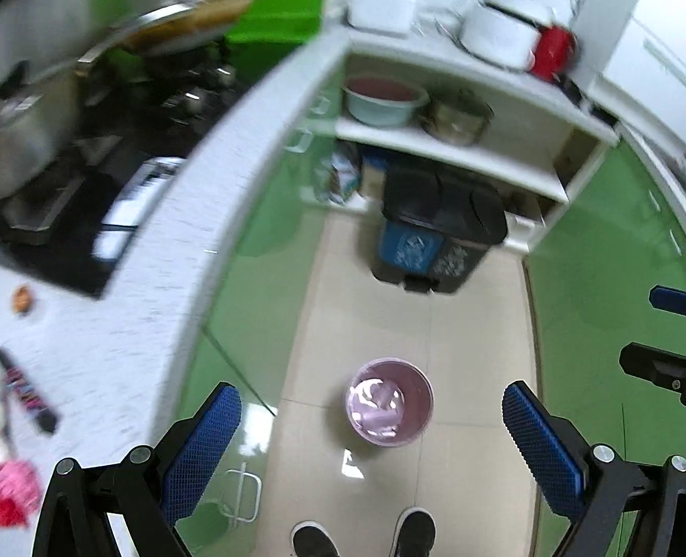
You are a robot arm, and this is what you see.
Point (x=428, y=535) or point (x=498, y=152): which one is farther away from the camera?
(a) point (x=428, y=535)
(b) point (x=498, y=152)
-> b
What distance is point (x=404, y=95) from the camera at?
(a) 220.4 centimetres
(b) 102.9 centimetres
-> b
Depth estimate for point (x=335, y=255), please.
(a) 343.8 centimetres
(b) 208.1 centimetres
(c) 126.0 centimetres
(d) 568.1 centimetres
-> c
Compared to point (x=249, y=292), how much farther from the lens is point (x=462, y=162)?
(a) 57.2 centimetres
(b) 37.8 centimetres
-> a
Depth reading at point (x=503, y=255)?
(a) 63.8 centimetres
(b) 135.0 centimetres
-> b
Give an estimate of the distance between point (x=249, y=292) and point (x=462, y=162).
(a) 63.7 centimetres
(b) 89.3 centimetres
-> b
